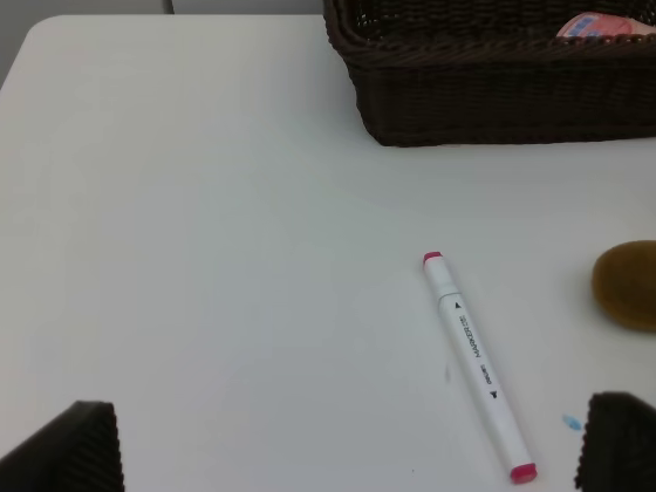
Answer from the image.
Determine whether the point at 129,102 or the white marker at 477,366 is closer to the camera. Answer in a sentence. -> Checking the point at 129,102 against the white marker at 477,366, the one with less depth is the white marker at 477,366.
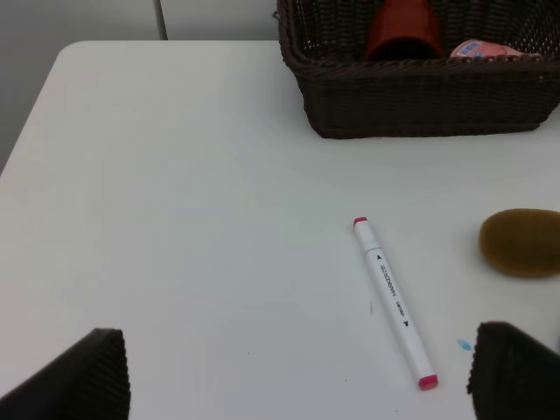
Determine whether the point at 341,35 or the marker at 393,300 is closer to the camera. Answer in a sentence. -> Checking the point at 341,35 against the marker at 393,300, the one with less depth is the marker at 393,300.
